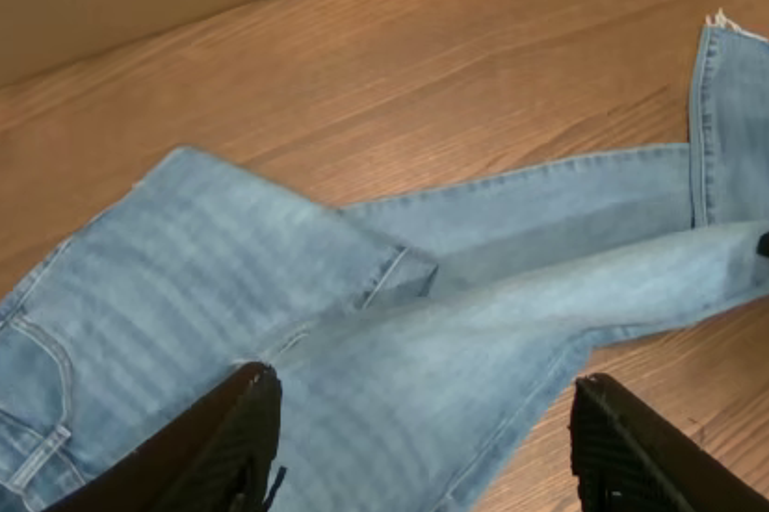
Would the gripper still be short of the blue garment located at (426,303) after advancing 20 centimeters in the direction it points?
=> Yes
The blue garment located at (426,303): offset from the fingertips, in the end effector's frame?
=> Left 0.5 centimeters, down 24.9 centimeters and forward 34.7 centimeters
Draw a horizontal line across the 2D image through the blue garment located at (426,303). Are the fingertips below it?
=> Yes
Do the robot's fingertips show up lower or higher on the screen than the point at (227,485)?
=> Higher
